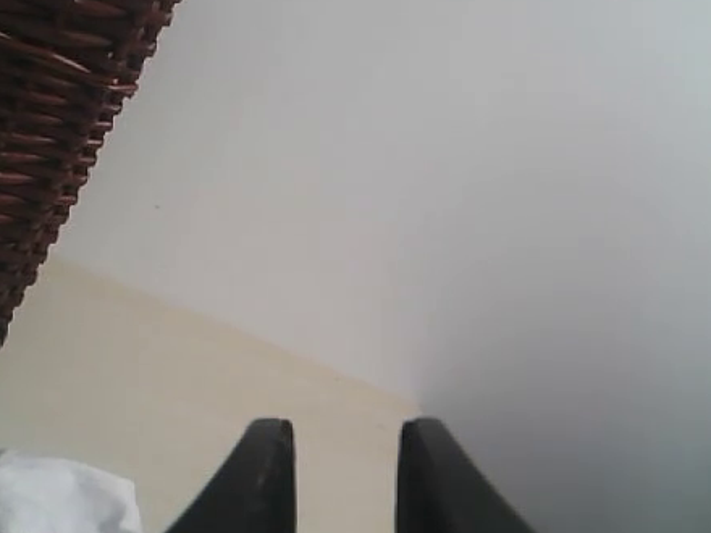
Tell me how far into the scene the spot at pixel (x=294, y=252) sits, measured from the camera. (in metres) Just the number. 0.726
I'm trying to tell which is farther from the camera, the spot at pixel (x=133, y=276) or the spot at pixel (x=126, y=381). spot at pixel (x=133, y=276)
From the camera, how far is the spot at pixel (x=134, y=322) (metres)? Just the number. 0.660
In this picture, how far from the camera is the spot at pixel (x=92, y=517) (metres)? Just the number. 0.439
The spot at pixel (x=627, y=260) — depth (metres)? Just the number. 0.785
